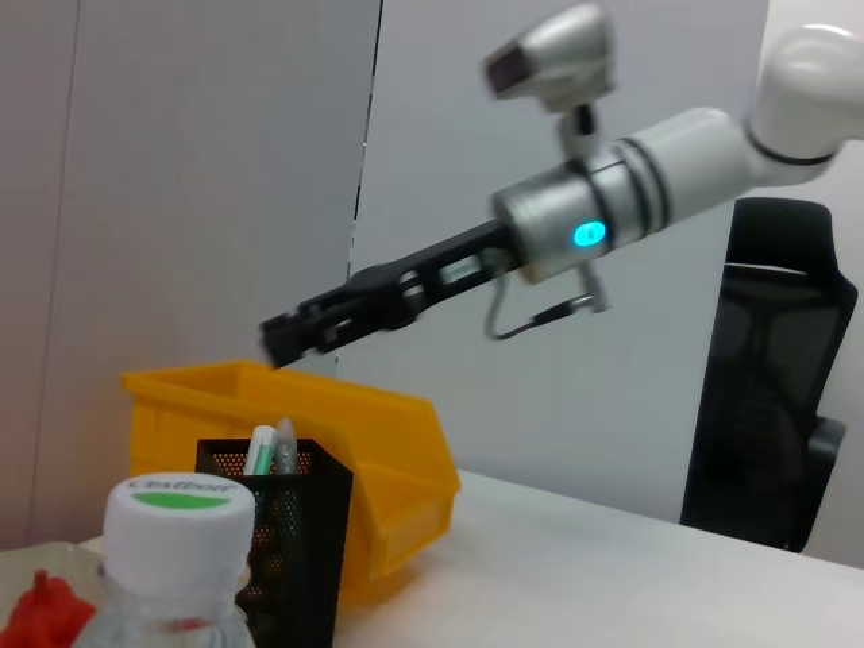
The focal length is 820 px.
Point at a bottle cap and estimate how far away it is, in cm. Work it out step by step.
Location: (178, 527)
Endpoints: (104, 535), (251, 535)
Size in pixels = 251 - 104 = 147 px
Actual size ≈ 3.0 cm
Distance = focal length * actual size / size in pixels = 820 * 3.0 / 147 = 16.7 cm
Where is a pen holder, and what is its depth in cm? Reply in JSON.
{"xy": [289, 600], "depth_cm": 44.4}
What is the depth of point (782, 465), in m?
2.081
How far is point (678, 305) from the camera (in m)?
0.848
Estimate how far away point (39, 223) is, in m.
0.552
